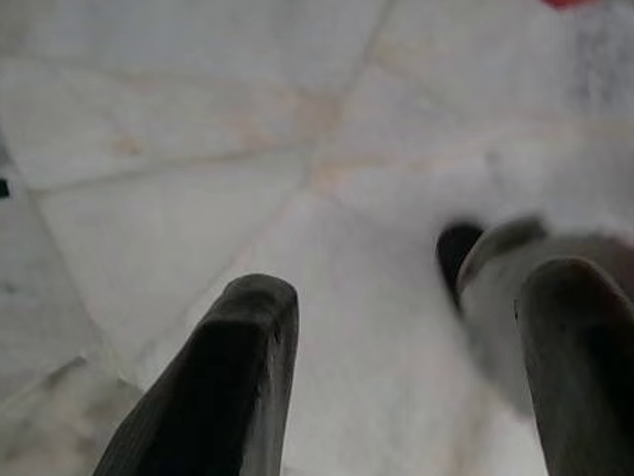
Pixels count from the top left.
The camera is separated from point x=55, y=461 by 72.2 centimetres.
The camera is separated from point x=358, y=331 by 63.9 centimetres.
The camera is separated from point x=282, y=56 by 62.5 centimetres.
The camera is separated from point x=421, y=170 by 61.6 centimetres.
The camera is separated from point x=452, y=114 by 60.6 centimetres.
The camera is separated from point x=423, y=403 by 63.2 centimetres.
